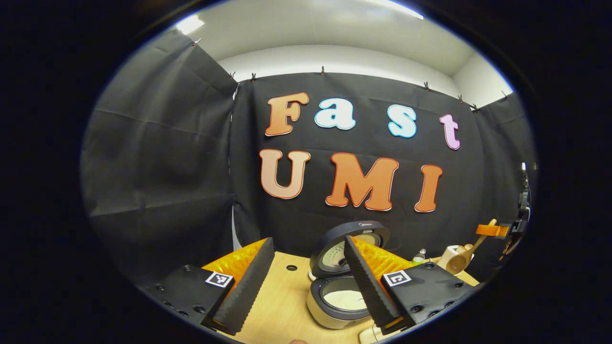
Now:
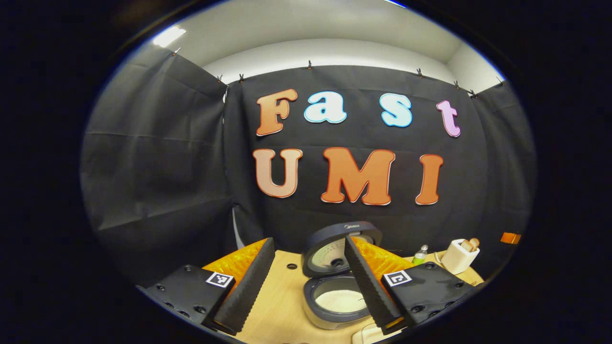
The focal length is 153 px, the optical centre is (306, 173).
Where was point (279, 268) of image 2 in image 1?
[279, 269]
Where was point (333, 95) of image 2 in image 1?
[343, 102]
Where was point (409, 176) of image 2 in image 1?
[410, 184]
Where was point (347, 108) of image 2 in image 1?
[356, 116]
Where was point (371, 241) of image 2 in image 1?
[379, 240]
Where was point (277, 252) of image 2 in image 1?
[276, 253]
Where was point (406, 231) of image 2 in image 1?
[404, 237]
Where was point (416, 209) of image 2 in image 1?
[415, 215]
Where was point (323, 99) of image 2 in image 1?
[334, 105]
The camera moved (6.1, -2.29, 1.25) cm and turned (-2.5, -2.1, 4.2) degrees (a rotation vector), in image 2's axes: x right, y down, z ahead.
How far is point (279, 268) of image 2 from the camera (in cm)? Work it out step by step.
Match in image 1: (279, 269)
Lens distortion: too large to triangulate
Depth: about 63.6 cm
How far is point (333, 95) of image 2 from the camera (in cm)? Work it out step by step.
Match in image 1: (343, 102)
Lens distortion: too large to triangulate
Depth: about 74.8 cm
